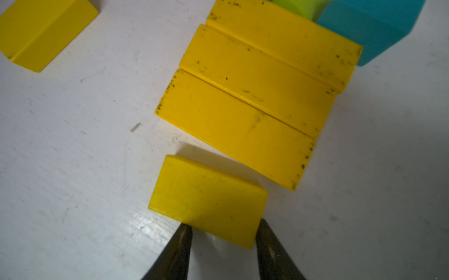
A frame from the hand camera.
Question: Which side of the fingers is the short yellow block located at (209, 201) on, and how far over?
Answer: 0.8 cm to the left

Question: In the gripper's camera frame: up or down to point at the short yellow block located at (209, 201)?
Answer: up

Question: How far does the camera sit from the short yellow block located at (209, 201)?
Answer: 8.5 cm

